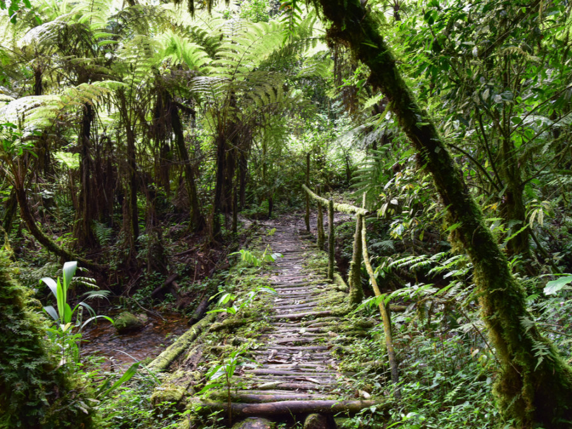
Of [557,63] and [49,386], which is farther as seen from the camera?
[557,63]

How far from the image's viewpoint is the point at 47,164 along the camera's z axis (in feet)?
22.3

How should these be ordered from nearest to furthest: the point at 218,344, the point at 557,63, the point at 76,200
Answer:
the point at 557,63, the point at 218,344, the point at 76,200

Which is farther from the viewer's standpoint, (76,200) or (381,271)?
(76,200)

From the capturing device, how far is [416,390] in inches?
93.2

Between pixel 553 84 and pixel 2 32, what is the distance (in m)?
9.61

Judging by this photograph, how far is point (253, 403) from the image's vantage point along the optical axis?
99.7 inches

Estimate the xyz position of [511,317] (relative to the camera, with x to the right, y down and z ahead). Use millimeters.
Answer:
(1083, 495, 1658)

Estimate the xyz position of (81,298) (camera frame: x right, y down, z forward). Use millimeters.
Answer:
(-3777, 1546, 6359)

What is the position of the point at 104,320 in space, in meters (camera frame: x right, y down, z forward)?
(-3.37, 1.97, 6.41)

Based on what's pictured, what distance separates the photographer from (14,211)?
6.37m

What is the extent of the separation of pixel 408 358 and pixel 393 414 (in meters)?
0.71

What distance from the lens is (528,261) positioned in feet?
8.36

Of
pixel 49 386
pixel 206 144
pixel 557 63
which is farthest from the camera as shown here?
pixel 206 144

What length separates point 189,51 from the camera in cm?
720

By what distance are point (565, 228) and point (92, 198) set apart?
807cm

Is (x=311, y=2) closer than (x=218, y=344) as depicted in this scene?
Yes

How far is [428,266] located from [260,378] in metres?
4.85

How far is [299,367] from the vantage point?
3.11 m

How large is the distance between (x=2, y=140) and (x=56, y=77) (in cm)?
358

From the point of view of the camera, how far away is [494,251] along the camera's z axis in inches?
67.4

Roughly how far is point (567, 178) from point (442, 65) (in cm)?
226

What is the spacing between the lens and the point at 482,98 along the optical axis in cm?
214
